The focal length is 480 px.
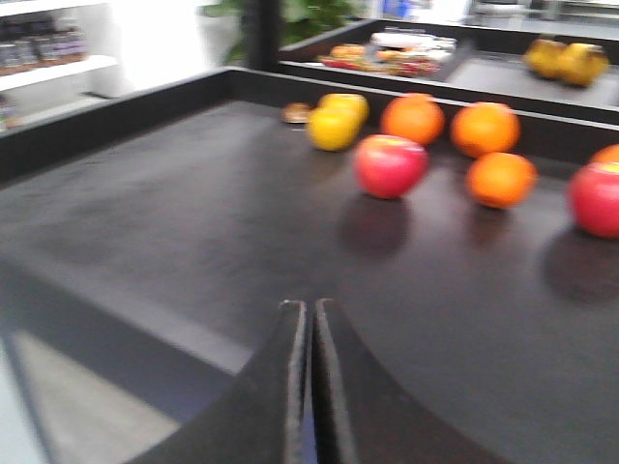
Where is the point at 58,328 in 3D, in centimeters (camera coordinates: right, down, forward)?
(-23.7, 10.5, 46.0)

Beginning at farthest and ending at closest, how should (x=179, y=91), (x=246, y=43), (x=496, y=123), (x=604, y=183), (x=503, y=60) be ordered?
1. (x=503, y=60)
2. (x=246, y=43)
3. (x=179, y=91)
4. (x=496, y=123)
5. (x=604, y=183)

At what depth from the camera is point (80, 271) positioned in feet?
1.762

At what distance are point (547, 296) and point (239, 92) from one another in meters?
0.825

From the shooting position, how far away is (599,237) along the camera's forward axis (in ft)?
2.032

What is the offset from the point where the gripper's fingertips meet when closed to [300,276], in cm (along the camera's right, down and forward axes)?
(-0.9, 3.6, 41.8)

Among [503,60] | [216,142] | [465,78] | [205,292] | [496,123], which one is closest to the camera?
[205,292]

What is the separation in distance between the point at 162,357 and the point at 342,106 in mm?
627

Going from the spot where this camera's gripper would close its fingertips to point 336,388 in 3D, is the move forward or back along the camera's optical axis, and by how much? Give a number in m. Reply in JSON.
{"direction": "back", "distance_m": 0.041}

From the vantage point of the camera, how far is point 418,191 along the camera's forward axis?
73.2 cm

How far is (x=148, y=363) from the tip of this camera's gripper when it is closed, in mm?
316

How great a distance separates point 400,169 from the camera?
2.156ft

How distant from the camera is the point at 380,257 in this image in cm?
57.6

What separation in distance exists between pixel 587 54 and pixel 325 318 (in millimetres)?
1357

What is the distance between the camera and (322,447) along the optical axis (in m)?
0.093

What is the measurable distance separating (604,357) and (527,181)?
27.9cm

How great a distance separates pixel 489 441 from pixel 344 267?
24.1 cm

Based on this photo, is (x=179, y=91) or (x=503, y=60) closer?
(x=179, y=91)

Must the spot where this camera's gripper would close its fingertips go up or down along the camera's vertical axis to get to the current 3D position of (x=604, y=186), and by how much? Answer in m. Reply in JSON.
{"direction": "up", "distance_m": 0.069}

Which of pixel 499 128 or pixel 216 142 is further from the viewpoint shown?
pixel 216 142

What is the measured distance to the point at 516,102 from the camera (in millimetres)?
929

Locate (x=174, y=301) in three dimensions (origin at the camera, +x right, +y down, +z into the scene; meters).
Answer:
(-0.138, 0.085, 0.495)

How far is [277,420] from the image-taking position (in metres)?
0.068

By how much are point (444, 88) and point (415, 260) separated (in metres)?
0.546

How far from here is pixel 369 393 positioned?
77mm

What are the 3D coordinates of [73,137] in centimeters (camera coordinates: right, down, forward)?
(-39.4, -13.7, 81.3)

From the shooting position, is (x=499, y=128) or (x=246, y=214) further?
(x=499, y=128)
